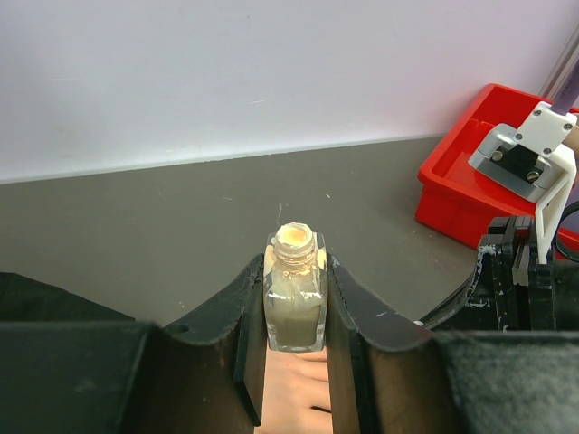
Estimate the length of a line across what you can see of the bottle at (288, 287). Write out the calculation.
Physical size ≈ 1.9 cm
Edges: (264, 287), (327, 287)
Size in pixels = 327 - 264 = 63 px
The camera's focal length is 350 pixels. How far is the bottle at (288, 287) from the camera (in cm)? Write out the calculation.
Distance = focal length · physical size / size in pixels = 350 · 1.9 / 63 = 10.6 cm
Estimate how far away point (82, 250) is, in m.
0.378
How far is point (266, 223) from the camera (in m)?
0.440
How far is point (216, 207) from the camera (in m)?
0.453
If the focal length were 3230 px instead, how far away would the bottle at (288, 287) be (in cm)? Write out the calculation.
Distance = focal length · physical size / size in pixels = 3230 · 1.9 / 63 = 97.4 cm
